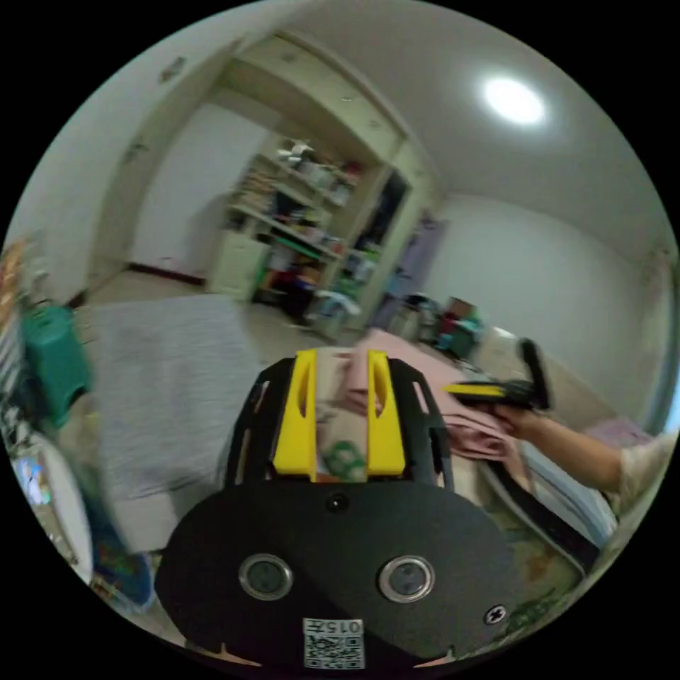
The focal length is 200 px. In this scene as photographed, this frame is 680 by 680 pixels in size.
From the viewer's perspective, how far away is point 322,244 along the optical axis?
7.671 ft

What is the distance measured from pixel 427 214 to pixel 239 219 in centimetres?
301.7

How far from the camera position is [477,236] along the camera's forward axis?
2516mm

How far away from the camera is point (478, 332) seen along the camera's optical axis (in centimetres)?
229.9

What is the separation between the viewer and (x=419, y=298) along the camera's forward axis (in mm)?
2621

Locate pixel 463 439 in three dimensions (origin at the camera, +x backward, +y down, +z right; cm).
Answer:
(-28.0, 15.5, 20.6)

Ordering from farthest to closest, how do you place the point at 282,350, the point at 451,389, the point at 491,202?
the point at 491,202
the point at 282,350
the point at 451,389

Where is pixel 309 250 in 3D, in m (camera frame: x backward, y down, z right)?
(-2.237, -1.173, -0.387)

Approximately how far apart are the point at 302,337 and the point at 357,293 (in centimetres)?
108.6

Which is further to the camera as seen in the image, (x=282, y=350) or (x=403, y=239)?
(x=403, y=239)

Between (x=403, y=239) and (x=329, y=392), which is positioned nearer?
(x=329, y=392)

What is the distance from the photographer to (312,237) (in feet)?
6.81

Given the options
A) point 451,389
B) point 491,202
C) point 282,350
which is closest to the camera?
point 451,389

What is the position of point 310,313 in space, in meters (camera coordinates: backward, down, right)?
(-2.280, -0.394, -0.362)

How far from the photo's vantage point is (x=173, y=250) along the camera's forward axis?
1734mm

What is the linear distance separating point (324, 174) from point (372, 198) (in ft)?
2.42

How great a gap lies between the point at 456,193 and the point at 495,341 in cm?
290.6

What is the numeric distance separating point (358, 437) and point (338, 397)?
86mm

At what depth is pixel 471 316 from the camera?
7.703 ft

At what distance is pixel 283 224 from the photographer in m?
1.91

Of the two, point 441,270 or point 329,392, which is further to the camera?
point 441,270

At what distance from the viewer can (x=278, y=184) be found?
72.71 inches

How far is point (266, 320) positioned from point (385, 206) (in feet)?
7.37
